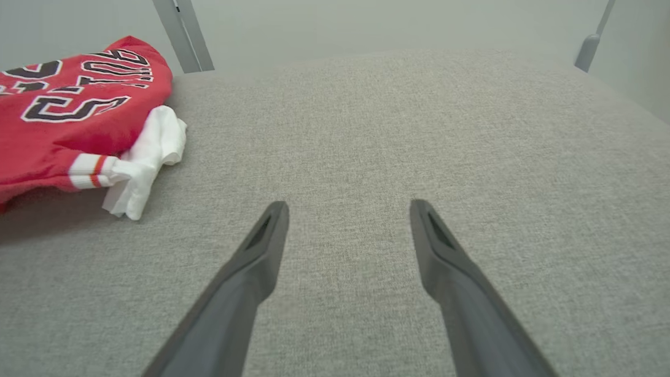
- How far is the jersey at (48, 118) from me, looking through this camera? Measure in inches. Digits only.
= 8.3
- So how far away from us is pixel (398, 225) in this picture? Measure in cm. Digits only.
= 17.8
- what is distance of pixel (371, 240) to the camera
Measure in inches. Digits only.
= 6.8
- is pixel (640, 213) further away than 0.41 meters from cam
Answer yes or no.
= No.
